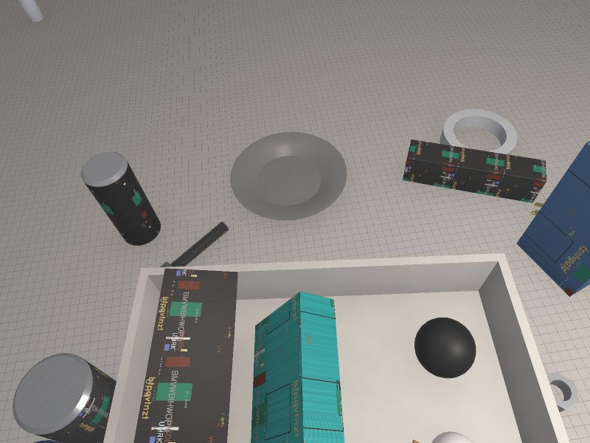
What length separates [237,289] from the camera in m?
0.505

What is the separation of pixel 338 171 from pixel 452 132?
0.184 m

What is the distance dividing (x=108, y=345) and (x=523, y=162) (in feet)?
1.889

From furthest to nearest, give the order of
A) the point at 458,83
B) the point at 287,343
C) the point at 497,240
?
the point at 458,83
the point at 497,240
the point at 287,343

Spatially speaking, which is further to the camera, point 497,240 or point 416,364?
point 497,240

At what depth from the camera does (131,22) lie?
91.7 cm

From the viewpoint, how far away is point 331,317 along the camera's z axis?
0.420 m

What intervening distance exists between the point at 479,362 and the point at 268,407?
0.237m

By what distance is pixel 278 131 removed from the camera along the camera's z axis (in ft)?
2.302

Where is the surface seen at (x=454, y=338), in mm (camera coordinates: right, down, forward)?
(159, 116, 426)

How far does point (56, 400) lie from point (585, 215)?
1.734ft

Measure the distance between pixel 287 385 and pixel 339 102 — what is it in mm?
499

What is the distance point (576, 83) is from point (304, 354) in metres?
0.682

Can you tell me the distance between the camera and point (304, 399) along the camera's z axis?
360 mm

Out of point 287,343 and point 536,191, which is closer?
point 287,343

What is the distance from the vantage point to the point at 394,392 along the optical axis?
0.458 m

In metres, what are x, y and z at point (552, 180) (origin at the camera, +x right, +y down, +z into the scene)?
(0.368, -0.058, 0.613)

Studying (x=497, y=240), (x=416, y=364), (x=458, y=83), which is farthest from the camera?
(x=458, y=83)

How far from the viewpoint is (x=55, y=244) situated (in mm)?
596

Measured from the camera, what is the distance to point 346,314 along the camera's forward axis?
0.511 meters

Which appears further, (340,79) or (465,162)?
(340,79)

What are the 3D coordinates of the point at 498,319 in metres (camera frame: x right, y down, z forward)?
(0.221, 0.106, 0.467)

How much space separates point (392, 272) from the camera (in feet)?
1.570
